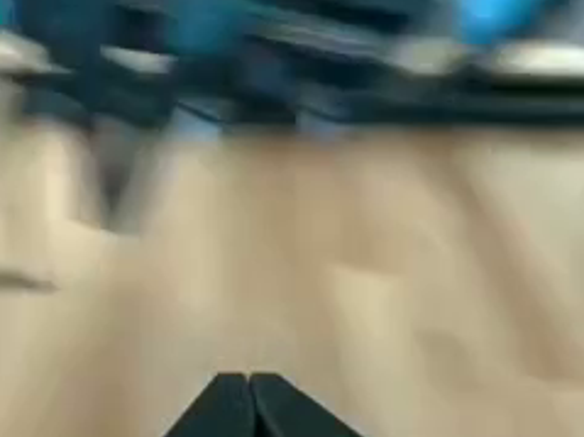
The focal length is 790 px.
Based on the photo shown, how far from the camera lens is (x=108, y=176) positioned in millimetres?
234

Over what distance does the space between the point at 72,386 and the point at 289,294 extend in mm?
157

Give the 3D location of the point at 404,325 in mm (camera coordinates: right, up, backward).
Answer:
(68, -68, -509)

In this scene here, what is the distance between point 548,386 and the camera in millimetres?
475

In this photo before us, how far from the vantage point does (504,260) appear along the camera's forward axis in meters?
0.575

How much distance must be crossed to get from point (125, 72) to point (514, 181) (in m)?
0.480

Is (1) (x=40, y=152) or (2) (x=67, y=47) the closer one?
(2) (x=67, y=47)

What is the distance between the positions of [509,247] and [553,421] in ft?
0.536

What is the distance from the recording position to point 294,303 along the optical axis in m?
0.517

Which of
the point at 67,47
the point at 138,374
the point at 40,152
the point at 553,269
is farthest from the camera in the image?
the point at 40,152

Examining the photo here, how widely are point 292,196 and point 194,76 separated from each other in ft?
1.238

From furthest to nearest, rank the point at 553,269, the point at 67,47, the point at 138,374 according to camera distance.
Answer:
the point at 553,269, the point at 138,374, the point at 67,47

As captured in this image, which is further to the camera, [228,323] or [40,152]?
[40,152]

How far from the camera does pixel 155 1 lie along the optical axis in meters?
0.242

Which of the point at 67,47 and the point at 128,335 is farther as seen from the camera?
the point at 128,335

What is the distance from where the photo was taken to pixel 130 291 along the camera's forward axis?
512 mm

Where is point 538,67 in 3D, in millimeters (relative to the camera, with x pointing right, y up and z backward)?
(233, 144, -812)

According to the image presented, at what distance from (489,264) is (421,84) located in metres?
0.220

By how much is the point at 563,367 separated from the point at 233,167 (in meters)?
0.295

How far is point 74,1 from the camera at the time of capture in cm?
23.8

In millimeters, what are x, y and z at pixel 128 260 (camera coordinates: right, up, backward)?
(-114, -29, -539)

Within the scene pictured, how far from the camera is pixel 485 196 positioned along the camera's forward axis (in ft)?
2.110

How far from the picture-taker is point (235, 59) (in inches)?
10.17
